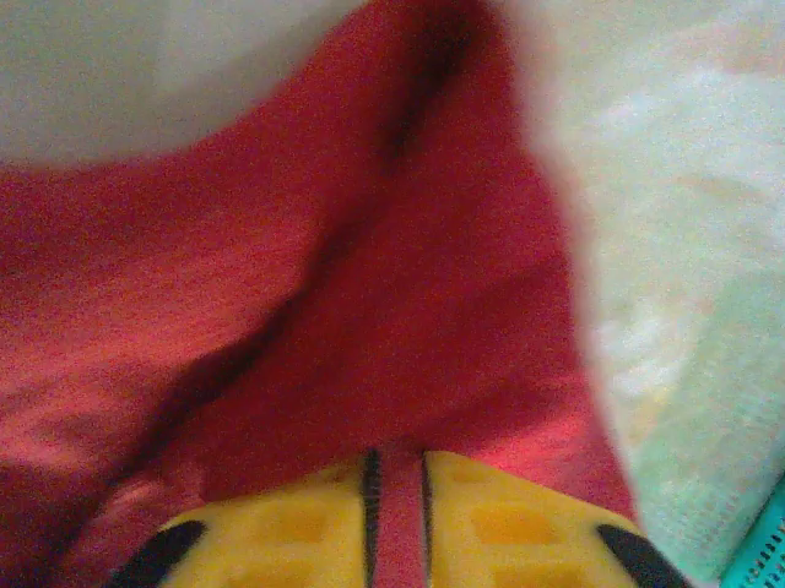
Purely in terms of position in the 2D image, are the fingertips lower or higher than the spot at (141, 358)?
Lower.

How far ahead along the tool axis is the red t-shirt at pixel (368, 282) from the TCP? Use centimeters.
1.1 cm.

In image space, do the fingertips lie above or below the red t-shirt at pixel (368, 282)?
Below.

